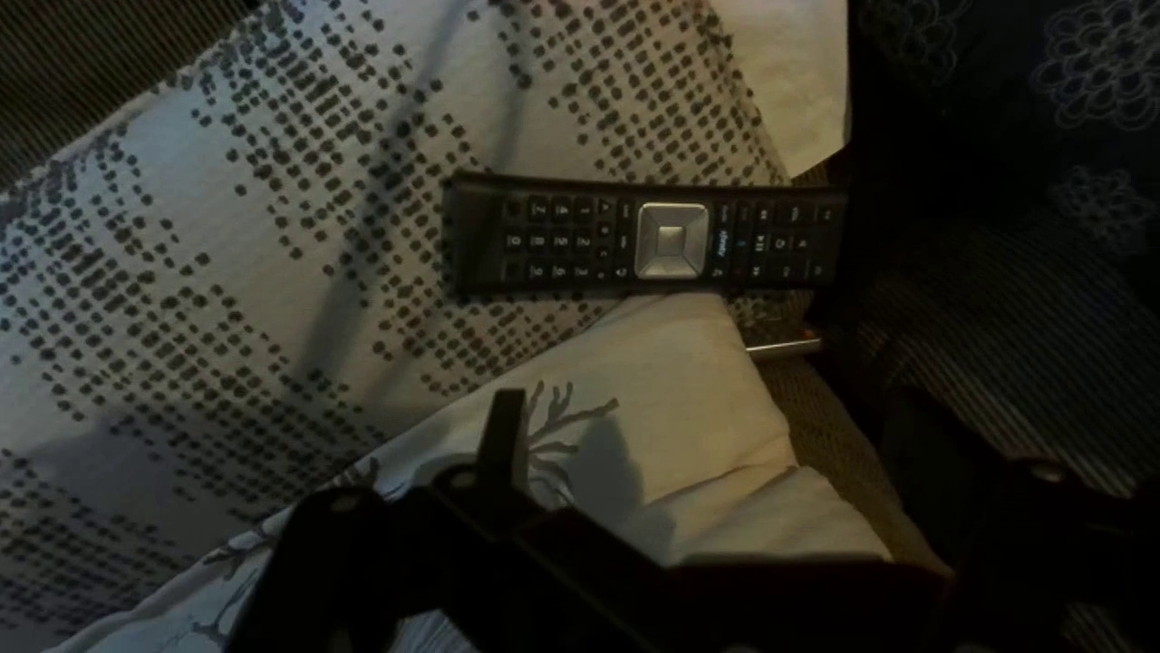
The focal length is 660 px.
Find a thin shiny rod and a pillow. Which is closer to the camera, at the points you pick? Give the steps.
Thin shiny rod: at (784, 347), depth ≈ 48.3 cm
Pillow: at (299, 182), depth ≈ 27.5 cm
Depths: 27.5 < 48.3
Answer: pillow
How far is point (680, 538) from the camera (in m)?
0.276
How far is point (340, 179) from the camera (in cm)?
27.7
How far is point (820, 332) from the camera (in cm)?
50.3
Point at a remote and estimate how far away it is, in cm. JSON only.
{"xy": [671, 239], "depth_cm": 29.3}
